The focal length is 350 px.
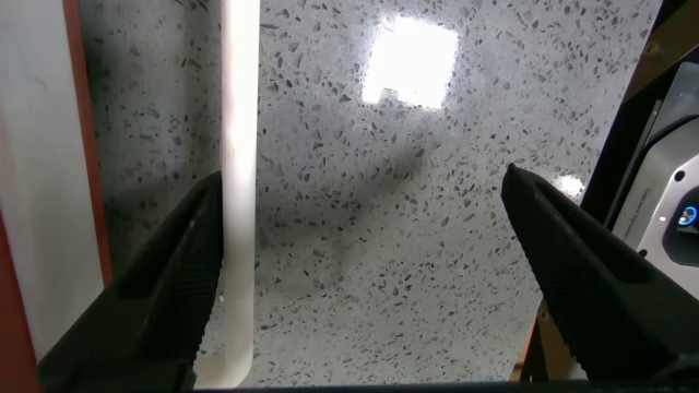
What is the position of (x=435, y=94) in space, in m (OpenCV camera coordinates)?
(0.039, -0.043, 0.149)

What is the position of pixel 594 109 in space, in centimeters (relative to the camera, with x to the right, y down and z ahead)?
(12.1, -4.1, 16.8)

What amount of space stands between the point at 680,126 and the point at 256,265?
11.63 inches

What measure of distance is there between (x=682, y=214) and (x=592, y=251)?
0.248 m

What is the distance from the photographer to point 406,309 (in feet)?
0.609

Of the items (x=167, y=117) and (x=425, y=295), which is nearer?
(x=167, y=117)

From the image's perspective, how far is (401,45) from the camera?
0.139m

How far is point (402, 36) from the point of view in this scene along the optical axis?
0.451 ft

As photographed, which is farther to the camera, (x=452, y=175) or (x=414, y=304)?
(x=414, y=304)

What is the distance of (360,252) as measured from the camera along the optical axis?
167 mm

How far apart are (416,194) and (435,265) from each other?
0.138 ft

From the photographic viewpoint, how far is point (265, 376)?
179 mm

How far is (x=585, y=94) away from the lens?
0.164 meters

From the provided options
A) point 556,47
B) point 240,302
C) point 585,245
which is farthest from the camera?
point 556,47

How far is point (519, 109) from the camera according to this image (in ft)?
0.523

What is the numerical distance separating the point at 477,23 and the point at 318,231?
4.31 inches

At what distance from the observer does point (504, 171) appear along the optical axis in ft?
0.556

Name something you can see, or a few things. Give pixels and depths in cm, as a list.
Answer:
- handle (237, 164): 9.7 cm
